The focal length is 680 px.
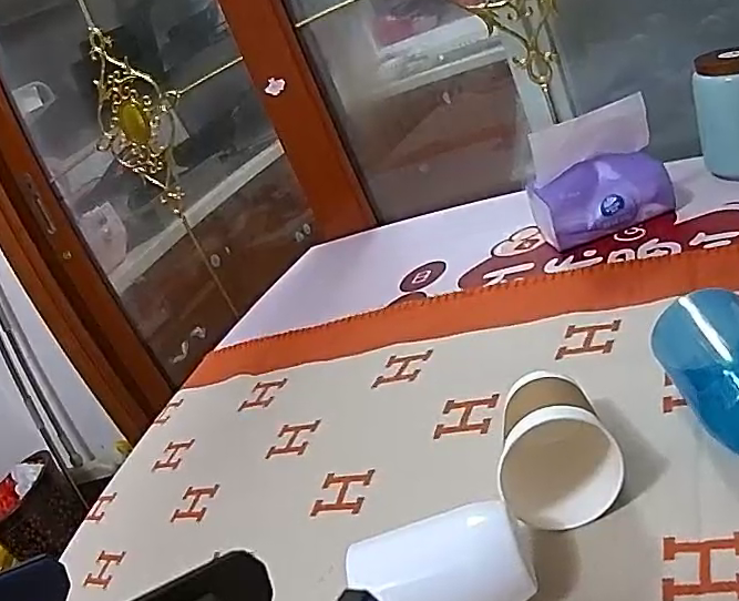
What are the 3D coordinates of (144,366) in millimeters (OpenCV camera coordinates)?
(-515, 126, 1475)

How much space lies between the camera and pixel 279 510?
51.3 centimetres

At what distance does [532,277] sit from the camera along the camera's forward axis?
2.126ft

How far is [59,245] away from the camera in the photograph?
4.497 ft

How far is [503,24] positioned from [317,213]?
1.297ft

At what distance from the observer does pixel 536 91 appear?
85.4 cm

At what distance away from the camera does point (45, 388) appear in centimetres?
154.8

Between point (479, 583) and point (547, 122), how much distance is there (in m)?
0.70

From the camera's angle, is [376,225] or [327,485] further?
[376,225]

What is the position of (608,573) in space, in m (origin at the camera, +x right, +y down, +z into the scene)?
(0.123, 0.144, 0.320)

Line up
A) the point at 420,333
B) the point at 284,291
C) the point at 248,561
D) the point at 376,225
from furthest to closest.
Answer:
1. the point at 376,225
2. the point at 284,291
3. the point at 420,333
4. the point at 248,561

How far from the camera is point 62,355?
1494 mm

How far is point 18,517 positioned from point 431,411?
121.2 centimetres

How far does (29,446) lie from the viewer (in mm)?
1533

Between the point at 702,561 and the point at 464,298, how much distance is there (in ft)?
1.34

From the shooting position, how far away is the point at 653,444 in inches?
15.13

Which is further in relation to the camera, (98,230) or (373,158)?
(98,230)
